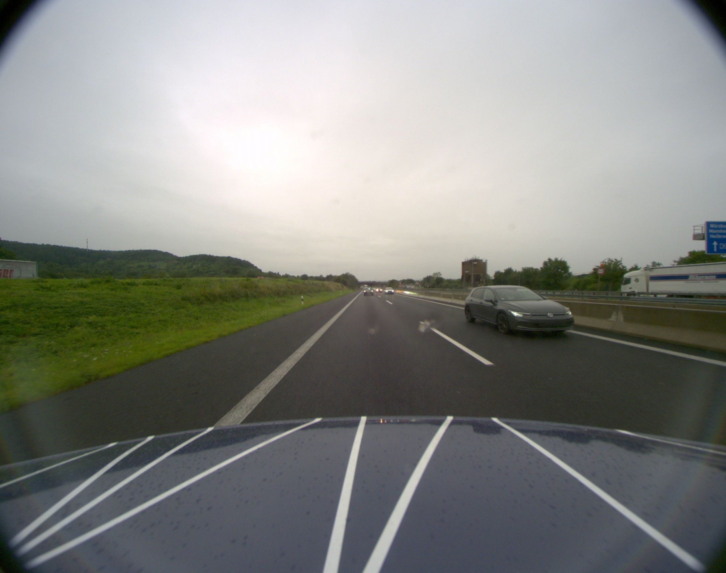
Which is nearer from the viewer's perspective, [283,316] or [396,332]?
[396,332]

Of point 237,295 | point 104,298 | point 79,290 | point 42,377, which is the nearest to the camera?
point 42,377

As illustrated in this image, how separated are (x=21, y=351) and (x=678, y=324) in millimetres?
16133

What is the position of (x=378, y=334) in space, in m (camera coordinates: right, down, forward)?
(0.48, 1.57, 8.84)

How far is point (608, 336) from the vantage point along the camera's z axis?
24.1 ft

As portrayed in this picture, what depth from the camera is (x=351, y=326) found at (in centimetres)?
1073

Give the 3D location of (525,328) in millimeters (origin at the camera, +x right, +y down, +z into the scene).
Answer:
(5096, 1225, 8053)

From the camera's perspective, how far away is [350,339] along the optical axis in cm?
826

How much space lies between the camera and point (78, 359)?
20.9 ft

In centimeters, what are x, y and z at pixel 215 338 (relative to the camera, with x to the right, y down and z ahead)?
(-516, 170, 880)

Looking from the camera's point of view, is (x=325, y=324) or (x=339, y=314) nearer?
(x=325, y=324)

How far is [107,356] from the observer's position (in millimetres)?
7048

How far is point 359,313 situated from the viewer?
1619 centimetres

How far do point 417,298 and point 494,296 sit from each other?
20.5 metres

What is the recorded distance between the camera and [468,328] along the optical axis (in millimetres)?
9530

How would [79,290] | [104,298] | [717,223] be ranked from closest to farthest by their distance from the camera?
1. [104,298]
2. [79,290]
3. [717,223]

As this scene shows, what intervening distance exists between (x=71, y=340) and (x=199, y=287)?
1224 cm

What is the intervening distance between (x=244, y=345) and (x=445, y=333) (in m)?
6.51

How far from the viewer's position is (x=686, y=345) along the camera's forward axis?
18.7ft

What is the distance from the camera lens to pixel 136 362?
5877 mm

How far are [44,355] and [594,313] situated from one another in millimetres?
15609

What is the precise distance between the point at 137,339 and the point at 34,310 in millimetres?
3222
